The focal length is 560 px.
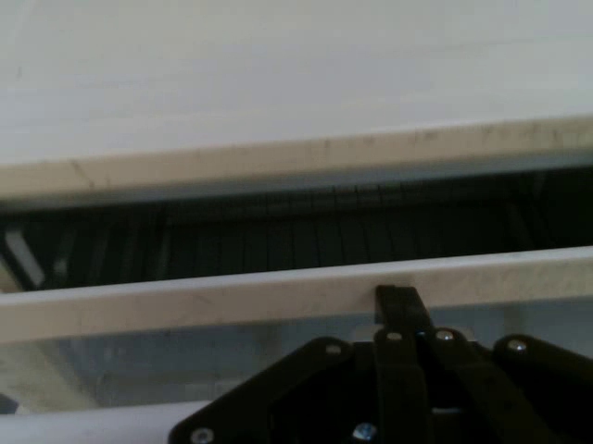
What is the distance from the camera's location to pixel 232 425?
0.343 ft

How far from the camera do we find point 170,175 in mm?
206

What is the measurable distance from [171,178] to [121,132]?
0.98 inches

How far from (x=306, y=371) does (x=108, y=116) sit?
0.138 m

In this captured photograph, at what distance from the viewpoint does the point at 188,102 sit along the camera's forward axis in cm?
21.8

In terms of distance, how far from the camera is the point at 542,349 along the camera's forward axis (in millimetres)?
132

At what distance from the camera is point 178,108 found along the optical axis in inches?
8.50

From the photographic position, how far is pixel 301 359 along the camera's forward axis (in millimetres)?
129

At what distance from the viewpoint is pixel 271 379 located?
4.74 inches

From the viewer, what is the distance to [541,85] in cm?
21.3

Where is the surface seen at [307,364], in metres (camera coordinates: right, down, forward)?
(0.002, 0.032, 0.126)

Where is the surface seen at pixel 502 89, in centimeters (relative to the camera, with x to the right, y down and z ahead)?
(7.7, -5.0, 21.3)

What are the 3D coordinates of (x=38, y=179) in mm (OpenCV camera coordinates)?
(-93, -15, 204)

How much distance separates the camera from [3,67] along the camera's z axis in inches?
9.48
